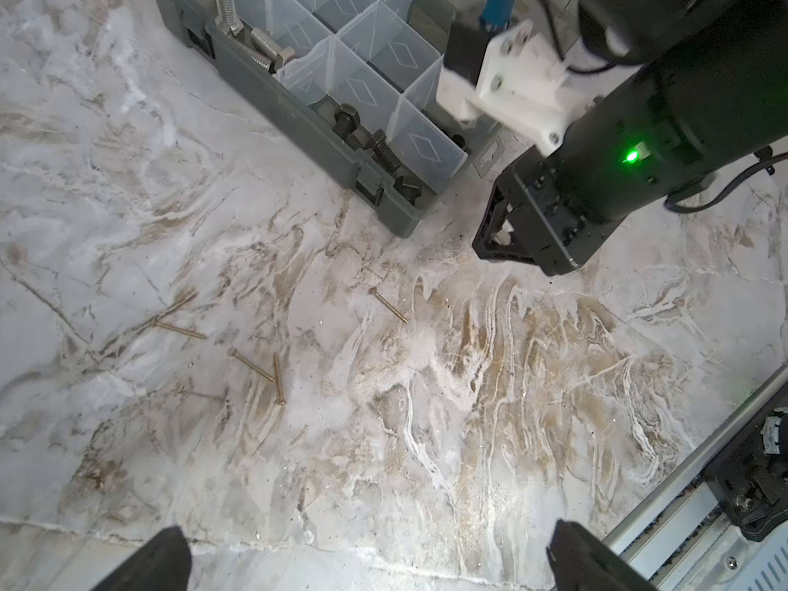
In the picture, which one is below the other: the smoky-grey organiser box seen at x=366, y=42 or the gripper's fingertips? the gripper's fingertips
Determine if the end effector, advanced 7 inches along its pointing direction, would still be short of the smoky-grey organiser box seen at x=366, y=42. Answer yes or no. yes
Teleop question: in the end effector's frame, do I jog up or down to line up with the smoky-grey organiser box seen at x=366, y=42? up
